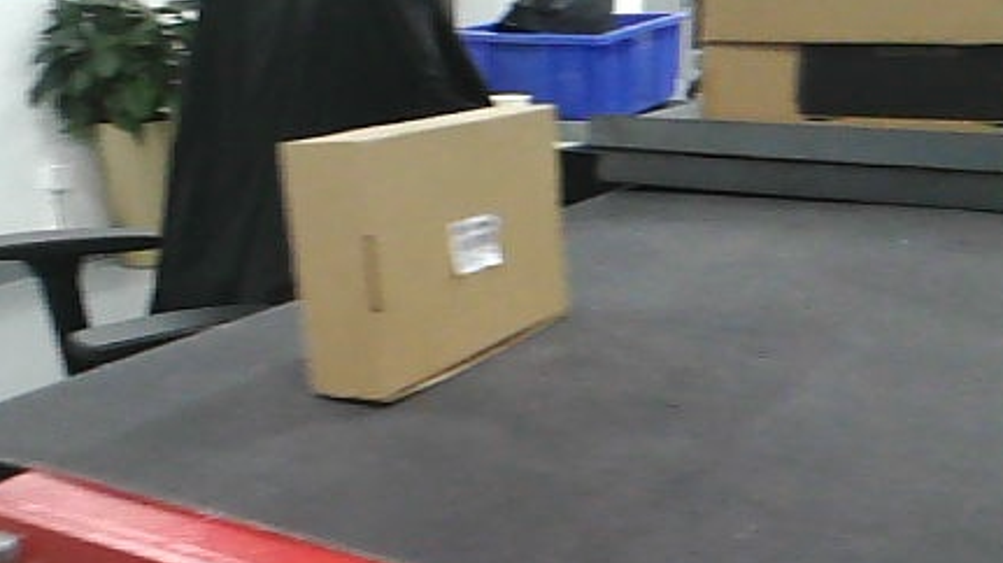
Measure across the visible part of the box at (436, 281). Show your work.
True span ≈ 15.3 cm
Edge pixels: (414, 123), (449, 374)
Span in pixels = √((449 - 414)² + (374 - 123)²) = 253 px
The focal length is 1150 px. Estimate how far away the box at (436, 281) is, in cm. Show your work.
Depth = focal length × true span / span in pixels = 1150 × 15.3 / 253 = 69.5 cm
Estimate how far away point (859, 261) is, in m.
0.98
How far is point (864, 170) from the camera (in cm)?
115.7
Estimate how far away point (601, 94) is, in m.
2.12
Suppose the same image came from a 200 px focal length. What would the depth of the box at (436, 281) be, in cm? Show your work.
Depth = focal length × true span / span in pixels = 200 × 15.3 / 253 = 12.1 cm
